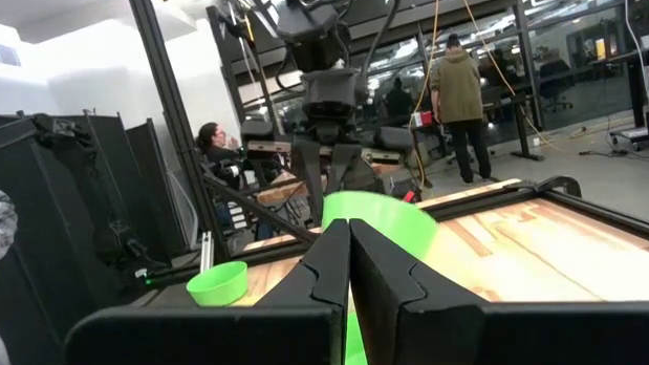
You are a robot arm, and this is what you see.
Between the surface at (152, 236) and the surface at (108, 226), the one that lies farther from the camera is the surface at (152, 236).
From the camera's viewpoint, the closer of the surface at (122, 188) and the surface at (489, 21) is the surface at (122, 188).
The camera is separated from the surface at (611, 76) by 11.8 ft.
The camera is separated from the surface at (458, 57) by 10.8 ft.
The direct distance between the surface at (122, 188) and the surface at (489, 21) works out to 13.1 ft.
